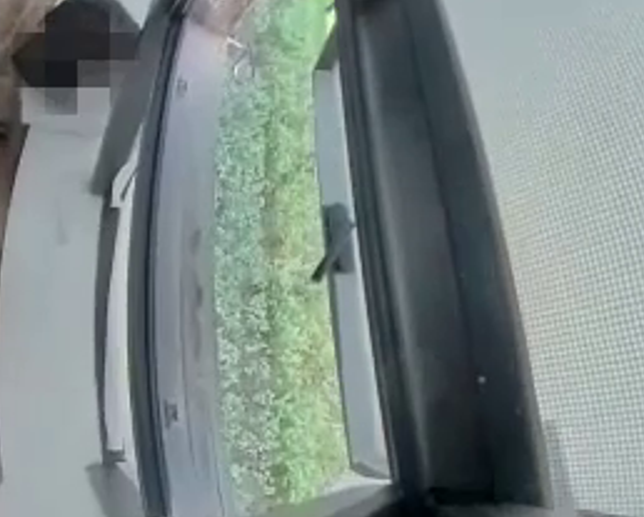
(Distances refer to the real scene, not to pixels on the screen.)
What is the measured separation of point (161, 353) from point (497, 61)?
51.8cm

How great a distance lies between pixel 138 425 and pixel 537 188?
520mm

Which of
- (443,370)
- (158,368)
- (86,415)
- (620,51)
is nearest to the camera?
(443,370)

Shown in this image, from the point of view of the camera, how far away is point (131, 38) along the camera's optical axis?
107.3cm

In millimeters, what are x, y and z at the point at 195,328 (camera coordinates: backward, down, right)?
(-538, 96, -182)

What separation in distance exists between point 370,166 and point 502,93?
28.6cm

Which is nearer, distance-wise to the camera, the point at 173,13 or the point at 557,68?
the point at 557,68

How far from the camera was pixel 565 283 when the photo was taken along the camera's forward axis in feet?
0.818

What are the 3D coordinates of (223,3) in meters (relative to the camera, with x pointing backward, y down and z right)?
(-0.640, -0.459, -0.195)

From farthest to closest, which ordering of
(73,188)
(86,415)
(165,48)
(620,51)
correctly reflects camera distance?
(73,188)
(86,415)
(165,48)
(620,51)

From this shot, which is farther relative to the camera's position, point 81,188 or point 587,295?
point 81,188

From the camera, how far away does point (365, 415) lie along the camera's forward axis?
0.563 meters

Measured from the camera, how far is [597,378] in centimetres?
21.5

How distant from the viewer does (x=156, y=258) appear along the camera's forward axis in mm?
523

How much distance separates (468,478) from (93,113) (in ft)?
5.066

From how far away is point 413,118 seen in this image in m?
0.115

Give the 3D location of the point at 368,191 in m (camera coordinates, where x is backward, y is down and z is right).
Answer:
(-0.115, -0.021, 0.014)

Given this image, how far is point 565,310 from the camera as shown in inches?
9.73

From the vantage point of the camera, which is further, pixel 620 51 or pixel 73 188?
pixel 73 188

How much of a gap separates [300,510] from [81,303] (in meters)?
1.325

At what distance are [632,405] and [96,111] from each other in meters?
1.582

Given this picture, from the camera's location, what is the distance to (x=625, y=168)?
0.675 ft

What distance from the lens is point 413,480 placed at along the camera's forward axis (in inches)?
3.62
